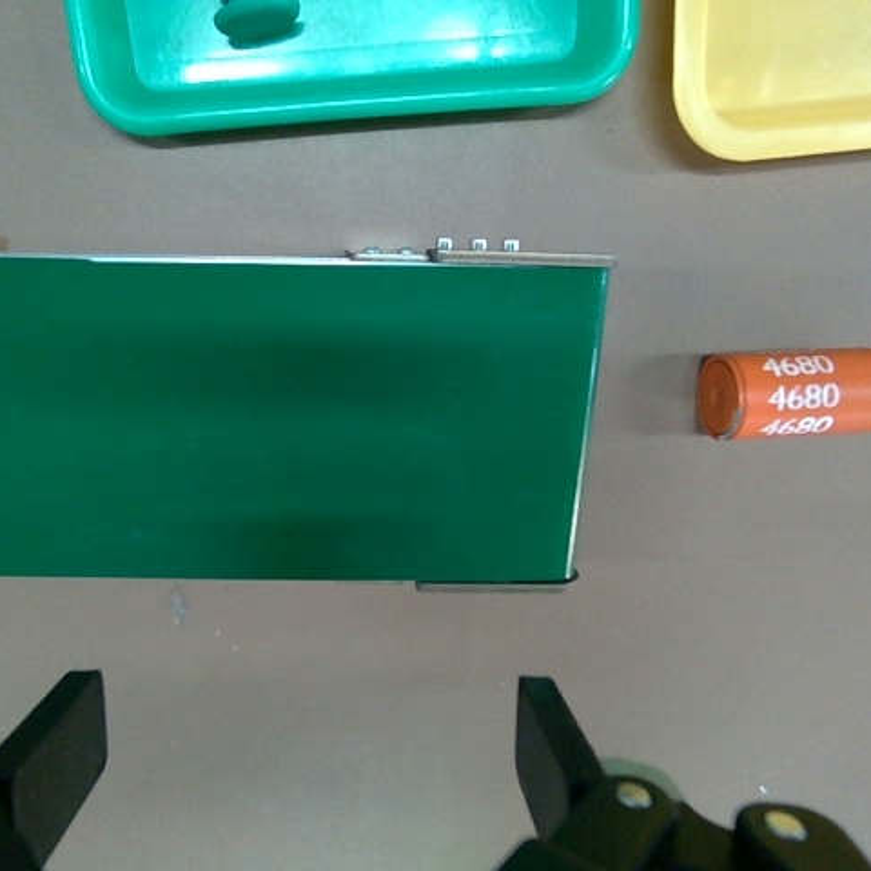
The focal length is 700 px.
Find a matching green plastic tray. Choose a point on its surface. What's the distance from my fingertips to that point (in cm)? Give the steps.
Where the fingertips would meet: pixel (317, 694), depth: about 16.4 cm
Matching green plastic tray: pixel (160, 71), depth: about 33.3 cm
Forward = object depth - fingertip depth = 33.3 - 16.4 = 16.9 cm
Right of the fingertips: about -8.6 cm
Down from the fingertips: about -23.5 cm
Straight-line distance = sqrt(forward^2 + right^2 + down^2) = sqrt(16.9^2 + (-8.6)^2 + (-23.5)^2) = 30.2 cm
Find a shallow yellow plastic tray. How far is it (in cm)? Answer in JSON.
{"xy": [777, 77], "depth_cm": 33.8}
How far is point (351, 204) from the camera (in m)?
0.354
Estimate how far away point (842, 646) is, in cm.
43.8
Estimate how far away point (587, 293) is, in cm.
30.3
